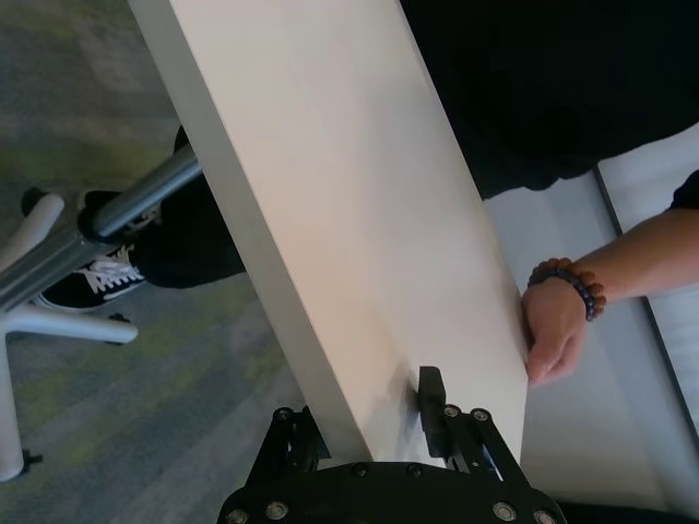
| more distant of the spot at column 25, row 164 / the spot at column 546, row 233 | spot at column 546, row 233 |
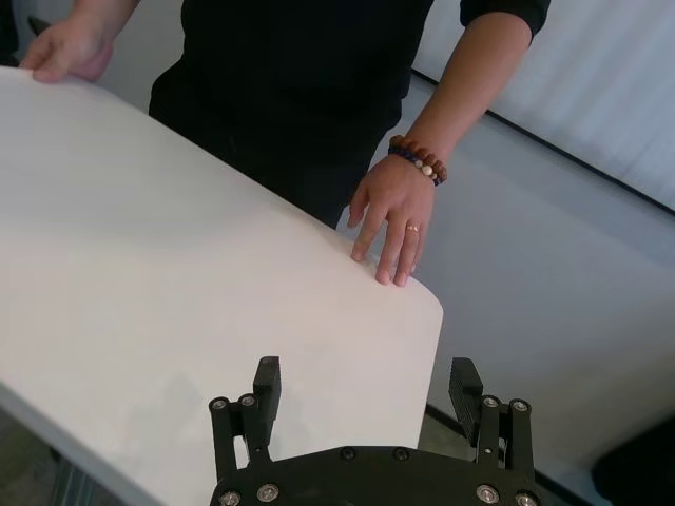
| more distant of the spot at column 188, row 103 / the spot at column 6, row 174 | spot at column 188, row 103 |
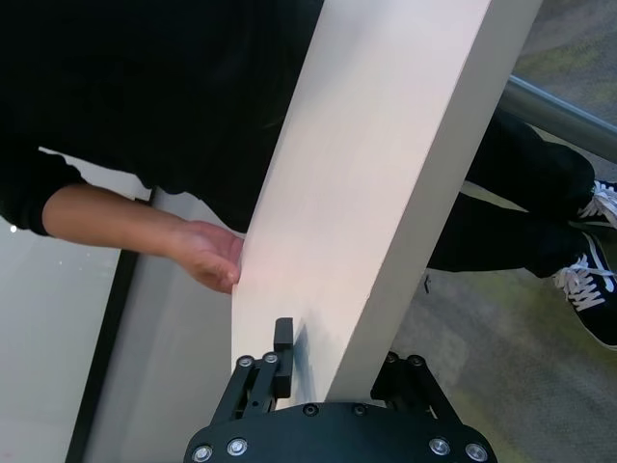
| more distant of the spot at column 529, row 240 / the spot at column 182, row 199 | spot at column 182, row 199 |
